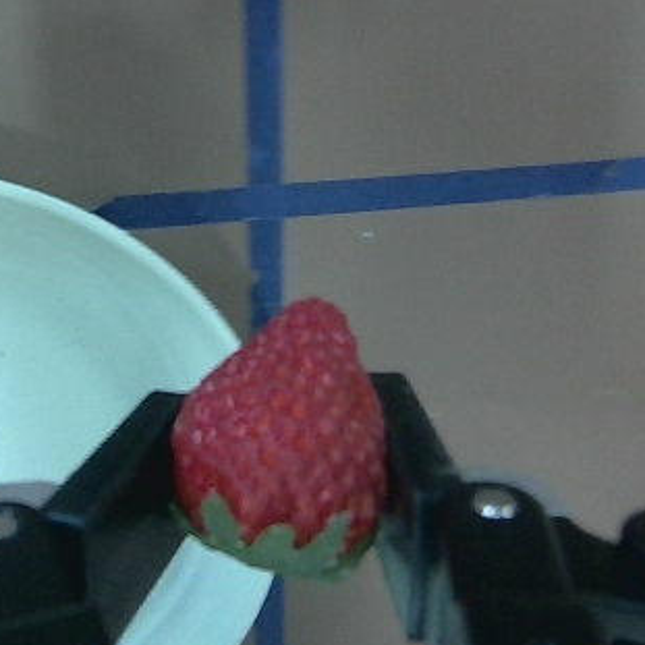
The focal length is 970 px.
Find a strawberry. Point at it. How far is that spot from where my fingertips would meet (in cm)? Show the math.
Where the fingertips would meet: pixel (271, 426), depth ~ 15.9 cm
Strawberry: pixel (278, 438), depth ~ 13.1 cm
Forward = object depth - fingertip depth = 13.1 - 15.9 = -2.8 cm
Right of the fingertips ~ -0.1 cm
Down from the fingertips ~ -0.5 cm
Distance = sqrt(forward**2 + right**2 + down**2) = sqrt((-2.8)**2 + (-0.1)**2 + (-0.5)**2) = 2.8 cm
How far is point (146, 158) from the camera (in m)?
0.248
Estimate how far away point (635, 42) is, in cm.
26.1
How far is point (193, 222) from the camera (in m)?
0.256
